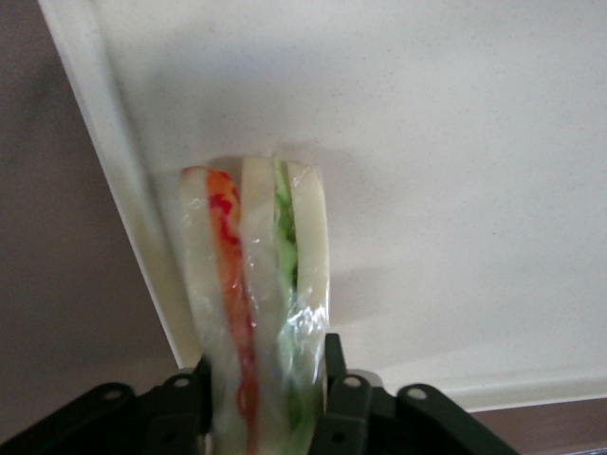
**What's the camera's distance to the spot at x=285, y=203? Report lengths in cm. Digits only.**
13.9

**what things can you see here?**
a wrapped sandwich, a tray and black gripper fingers

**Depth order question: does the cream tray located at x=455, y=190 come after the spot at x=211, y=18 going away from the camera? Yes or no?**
yes

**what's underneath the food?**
an off-white tray on a brownish surface

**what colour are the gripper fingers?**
the gripper fingers are black.

